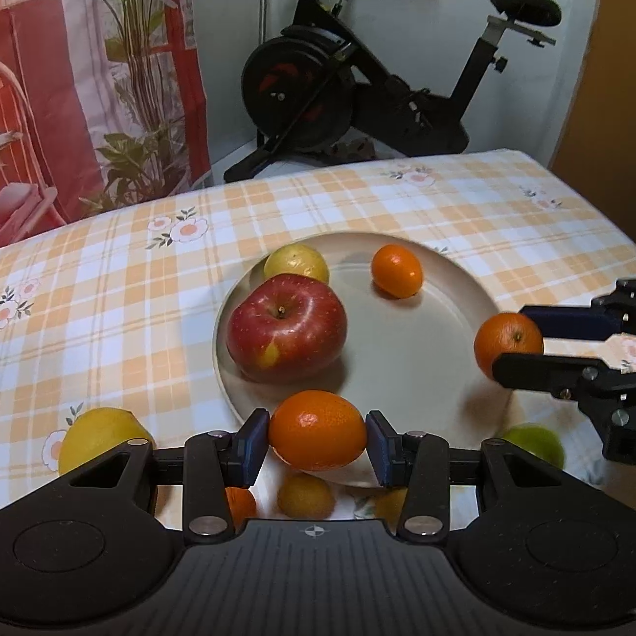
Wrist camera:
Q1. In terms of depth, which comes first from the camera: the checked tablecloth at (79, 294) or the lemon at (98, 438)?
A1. The lemon is in front.

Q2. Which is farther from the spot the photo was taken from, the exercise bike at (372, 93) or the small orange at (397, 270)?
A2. The exercise bike is more distant.

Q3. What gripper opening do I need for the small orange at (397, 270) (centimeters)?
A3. Probably around 3.9 centimeters.

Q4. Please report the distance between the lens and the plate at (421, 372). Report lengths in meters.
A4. That's 0.236 meters.

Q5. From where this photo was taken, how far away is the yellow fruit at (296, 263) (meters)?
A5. I'd say 0.237 meters.

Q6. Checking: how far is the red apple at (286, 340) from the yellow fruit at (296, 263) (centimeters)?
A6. Roughly 6.9 centimeters in a straight line.

